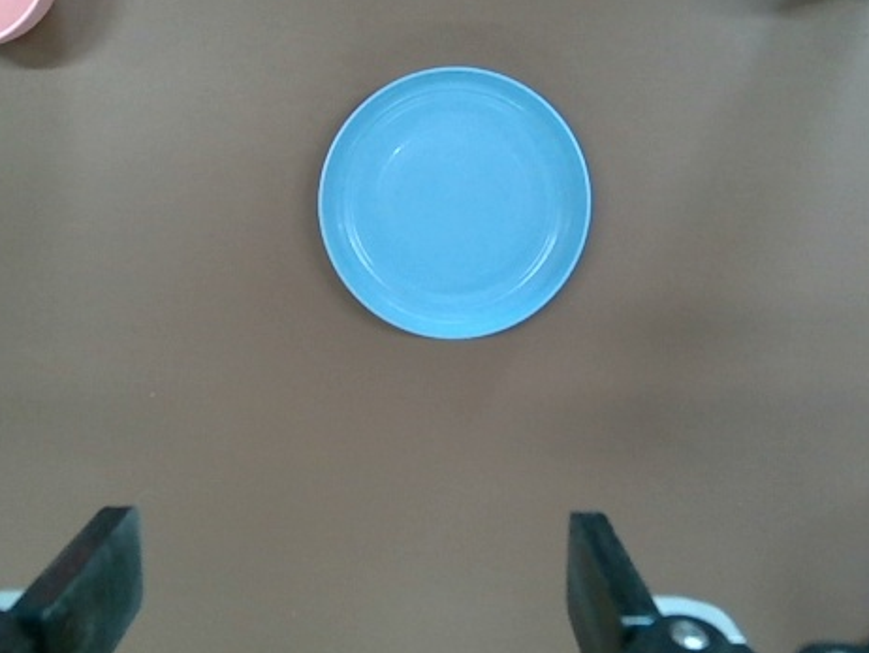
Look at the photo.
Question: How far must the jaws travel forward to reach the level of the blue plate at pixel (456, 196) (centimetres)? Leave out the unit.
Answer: 39.4

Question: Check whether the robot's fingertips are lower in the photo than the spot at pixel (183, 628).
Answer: no

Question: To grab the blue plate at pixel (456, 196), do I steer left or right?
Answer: right

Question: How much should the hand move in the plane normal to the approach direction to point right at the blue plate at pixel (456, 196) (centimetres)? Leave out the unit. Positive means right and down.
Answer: 5.0, -6.6

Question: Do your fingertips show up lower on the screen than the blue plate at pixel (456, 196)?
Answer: yes

